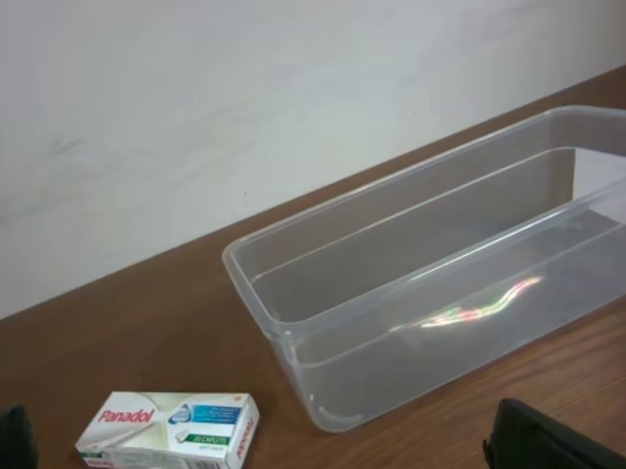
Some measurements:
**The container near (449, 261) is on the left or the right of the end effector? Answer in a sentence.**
Horizontally, the container near (449, 261) is offset from the gripper to the right.

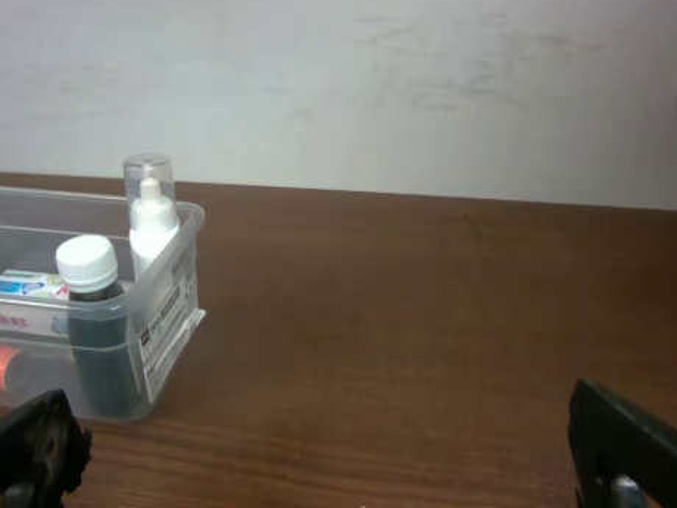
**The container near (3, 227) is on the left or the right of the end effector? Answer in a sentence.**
Horizontally, the container near (3, 227) is offset from the gripper to the left.

